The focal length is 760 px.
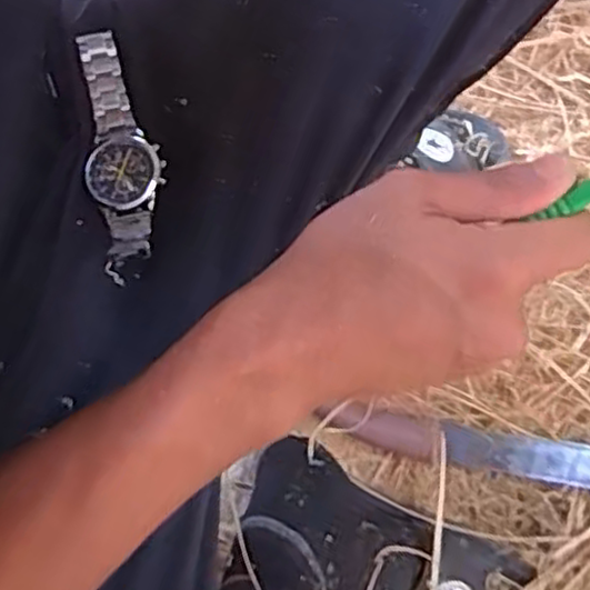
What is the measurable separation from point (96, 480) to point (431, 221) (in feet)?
0.459

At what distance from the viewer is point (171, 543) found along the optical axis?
0.400 metres

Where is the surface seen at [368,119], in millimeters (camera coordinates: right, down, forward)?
(36, -86, 356)

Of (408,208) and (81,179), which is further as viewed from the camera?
(81,179)

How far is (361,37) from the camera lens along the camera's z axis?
34.7 cm

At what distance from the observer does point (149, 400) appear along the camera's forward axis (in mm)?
269

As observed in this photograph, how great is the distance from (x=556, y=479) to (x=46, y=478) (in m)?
0.509

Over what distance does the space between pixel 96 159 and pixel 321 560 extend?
363 millimetres

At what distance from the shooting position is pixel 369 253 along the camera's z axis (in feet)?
0.856

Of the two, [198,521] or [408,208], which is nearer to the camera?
[408,208]

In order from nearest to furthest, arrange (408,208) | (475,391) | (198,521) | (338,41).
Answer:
(408,208) < (338,41) < (198,521) < (475,391)

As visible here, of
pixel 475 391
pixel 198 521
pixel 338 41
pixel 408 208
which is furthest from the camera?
pixel 475 391

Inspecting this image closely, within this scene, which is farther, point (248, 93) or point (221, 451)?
point (248, 93)

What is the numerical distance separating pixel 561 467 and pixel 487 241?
0.466m

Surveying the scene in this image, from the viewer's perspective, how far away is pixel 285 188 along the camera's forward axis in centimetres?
35.9

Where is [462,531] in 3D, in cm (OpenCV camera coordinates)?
(14.0, 18.7, 68.0)

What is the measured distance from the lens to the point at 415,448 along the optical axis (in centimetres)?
69.6

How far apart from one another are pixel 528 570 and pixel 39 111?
53.7 centimetres

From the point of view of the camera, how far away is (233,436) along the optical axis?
0.277 meters

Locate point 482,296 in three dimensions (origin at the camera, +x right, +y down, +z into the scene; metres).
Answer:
(0.063, -0.001, 0.258)

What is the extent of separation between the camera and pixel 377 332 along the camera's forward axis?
0.869ft

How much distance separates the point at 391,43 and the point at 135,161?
0.143 meters

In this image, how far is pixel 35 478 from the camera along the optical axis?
27.4 cm
